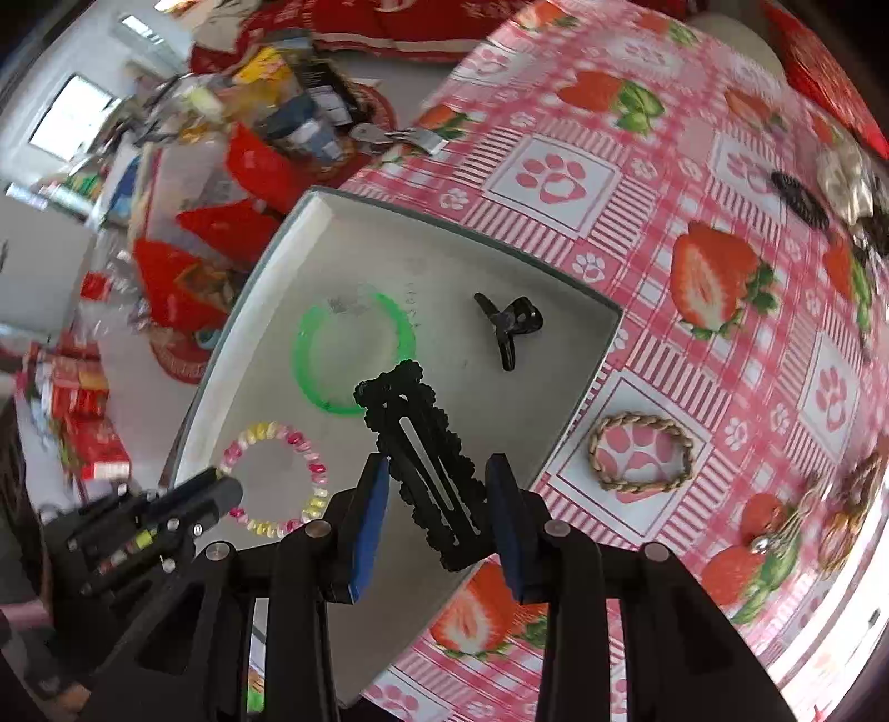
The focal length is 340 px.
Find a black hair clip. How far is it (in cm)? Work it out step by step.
Pixel: (520, 317)
Edge pixels: (494, 331), (539, 312)
Size in pixels = sqrt((539 - 494)**2 + (331 - 312)**2) = 49 px
Real size ~ 2.4 cm
Distance = focal length * real size / size in pixels = 340 * 2.4 / 49 = 16.7 cm
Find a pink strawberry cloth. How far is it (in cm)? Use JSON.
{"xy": [600, 126], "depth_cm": 17.7}
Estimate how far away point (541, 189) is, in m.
0.186
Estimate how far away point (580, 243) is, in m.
0.175
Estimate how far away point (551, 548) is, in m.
0.072
